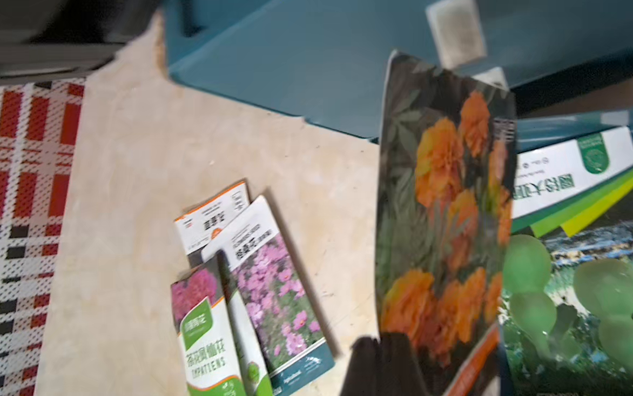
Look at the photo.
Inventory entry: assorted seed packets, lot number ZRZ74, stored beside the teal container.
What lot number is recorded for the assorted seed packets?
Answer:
The recorded lot number is ZRZ74.
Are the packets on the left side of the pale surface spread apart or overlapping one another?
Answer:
The packets on the left are overlapping one another.
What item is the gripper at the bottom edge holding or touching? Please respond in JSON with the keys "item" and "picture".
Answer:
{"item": "packet", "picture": "orange flowers"}
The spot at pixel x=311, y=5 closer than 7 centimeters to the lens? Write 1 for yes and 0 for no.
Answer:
0
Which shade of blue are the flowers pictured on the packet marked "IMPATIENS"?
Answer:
They are pink, not blue.
